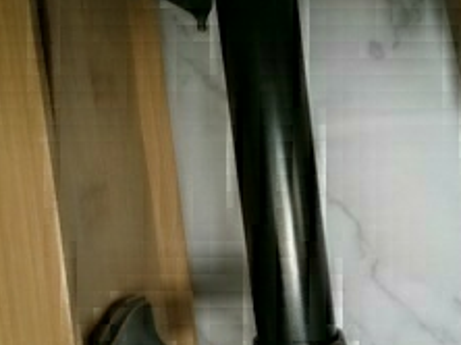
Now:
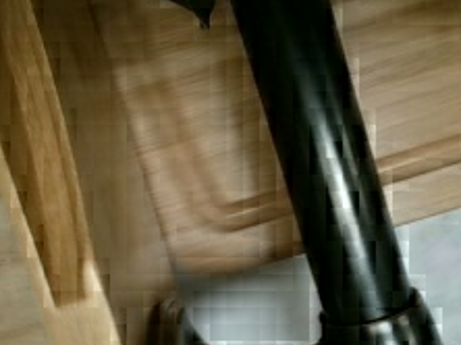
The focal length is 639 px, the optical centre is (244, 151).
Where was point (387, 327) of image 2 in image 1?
moved
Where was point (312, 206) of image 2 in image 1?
moved
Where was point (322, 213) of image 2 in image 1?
moved
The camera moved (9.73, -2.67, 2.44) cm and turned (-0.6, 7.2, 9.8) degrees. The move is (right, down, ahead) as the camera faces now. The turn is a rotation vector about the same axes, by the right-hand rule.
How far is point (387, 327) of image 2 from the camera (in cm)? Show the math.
Match in image 1: it moved, so can't triangulate
Estimated depth ≈ 15.3 cm
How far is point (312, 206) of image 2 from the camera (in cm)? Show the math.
Match in image 1: it moved, so can't triangulate
Estimated depth ≈ 15.8 cm
